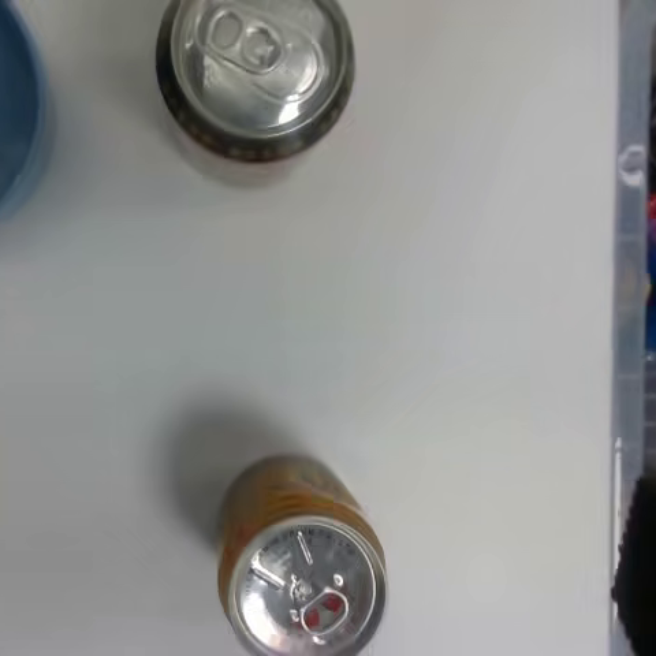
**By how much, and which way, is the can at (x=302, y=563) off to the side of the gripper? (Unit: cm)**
right 1

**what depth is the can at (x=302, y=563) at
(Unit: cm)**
30

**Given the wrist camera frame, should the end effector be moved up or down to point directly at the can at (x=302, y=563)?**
down

